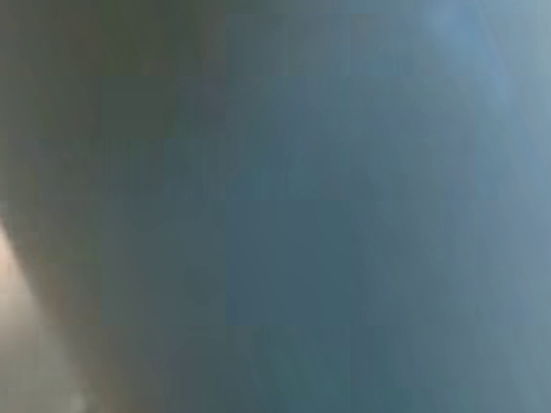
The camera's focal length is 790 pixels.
Judging by eye, the leg located at column 312, row 92 is 5.9 centimetres from the camera.
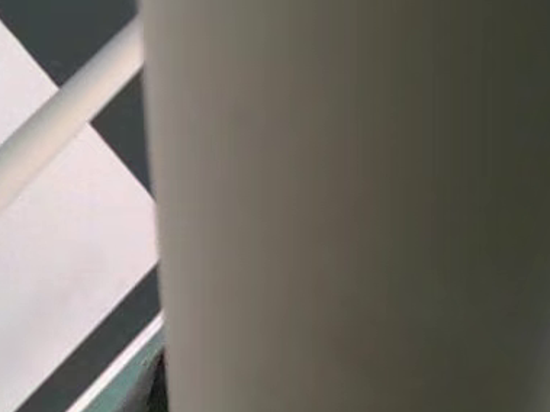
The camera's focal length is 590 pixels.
Judging by eye, pixel column 195, row 332 is 6.0 centimetres from the camera.
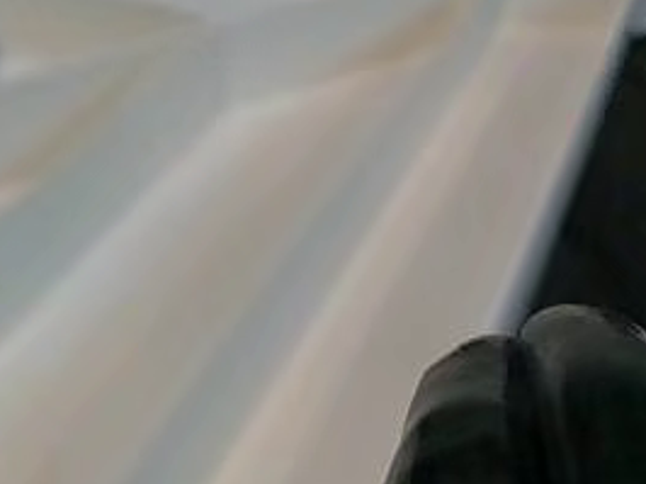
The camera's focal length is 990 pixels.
Judging by eye, pixel column 482, row 436 is 7.1 centimetres from the camera.
